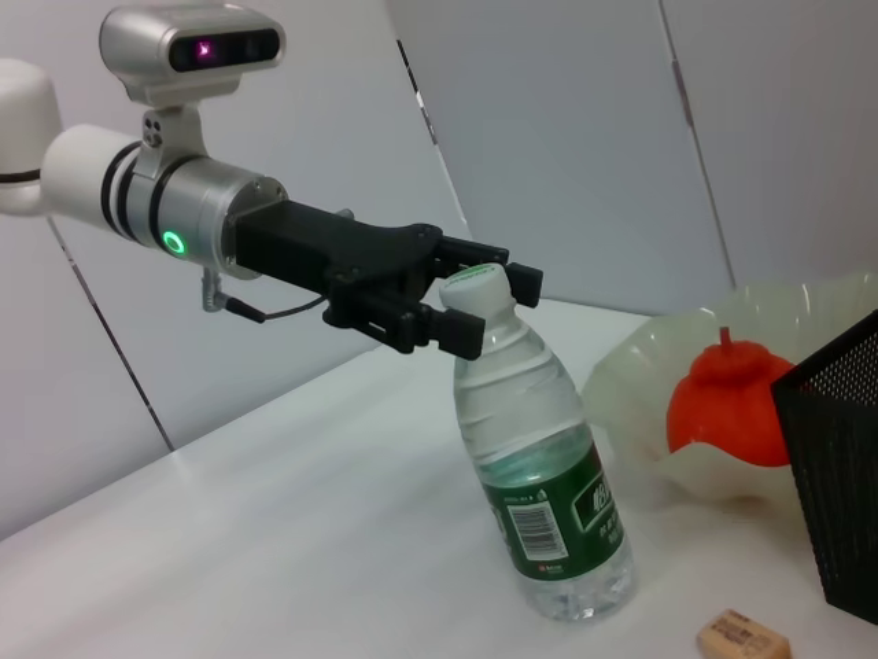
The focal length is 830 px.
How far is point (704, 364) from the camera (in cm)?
46.8
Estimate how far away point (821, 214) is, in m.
0.54
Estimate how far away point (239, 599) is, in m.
0.55
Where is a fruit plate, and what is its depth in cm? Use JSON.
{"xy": [793, 321], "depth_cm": 55.6}
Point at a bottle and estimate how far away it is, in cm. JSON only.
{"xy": [526, 433], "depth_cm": 37.4}
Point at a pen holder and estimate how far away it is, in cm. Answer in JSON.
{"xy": [830, 474], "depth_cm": 32.8}
